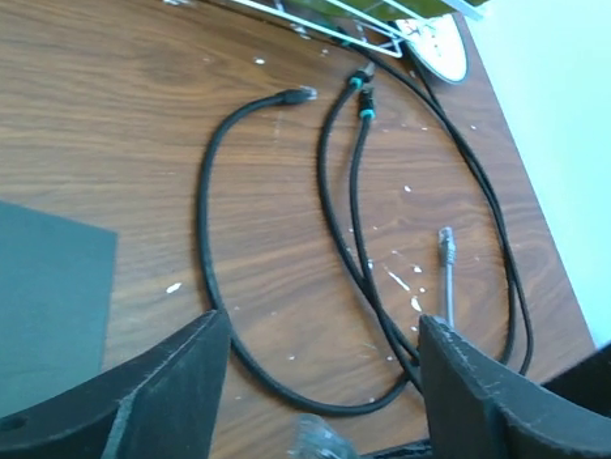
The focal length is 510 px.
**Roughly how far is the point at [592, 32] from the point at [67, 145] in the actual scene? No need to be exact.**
About 780 mm apart.

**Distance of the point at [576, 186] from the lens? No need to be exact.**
Looks like 769 mm.

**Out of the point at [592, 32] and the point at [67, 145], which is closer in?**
The point at [67, 145], it seems.

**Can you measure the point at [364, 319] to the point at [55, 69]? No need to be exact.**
Best guess: 249 mm.

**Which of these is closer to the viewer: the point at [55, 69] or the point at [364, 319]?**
It looks like the point at [55, 69] is nearer.

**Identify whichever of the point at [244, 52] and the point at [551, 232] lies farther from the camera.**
I'd go with the point at [551, 232].

